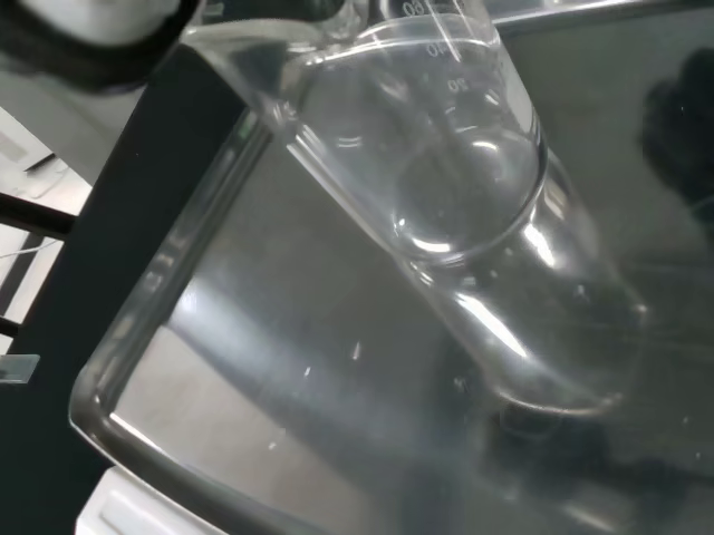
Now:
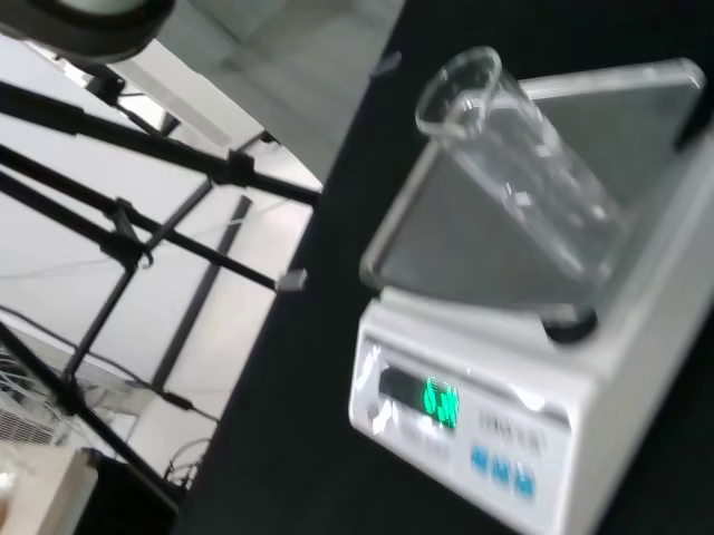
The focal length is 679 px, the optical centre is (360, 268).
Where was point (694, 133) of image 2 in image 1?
out of view
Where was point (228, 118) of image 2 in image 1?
[23, 130]
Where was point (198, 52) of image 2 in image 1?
out of view
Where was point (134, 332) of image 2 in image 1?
out of view
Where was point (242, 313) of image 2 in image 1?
hidden
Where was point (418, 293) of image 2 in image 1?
[195, 484]
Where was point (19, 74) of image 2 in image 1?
out of view
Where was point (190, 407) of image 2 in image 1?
out of view
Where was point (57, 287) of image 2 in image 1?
out of view
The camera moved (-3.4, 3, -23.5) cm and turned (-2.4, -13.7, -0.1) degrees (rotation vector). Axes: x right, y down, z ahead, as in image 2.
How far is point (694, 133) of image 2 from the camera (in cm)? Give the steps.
Same point in image 1: out of view, so can't triangulate
Depth by eye ~ 34.0 cm
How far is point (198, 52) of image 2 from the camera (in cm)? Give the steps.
Same point in image 1: out of view, so can't triangulate
Depth by eye ~ 143.9 cm
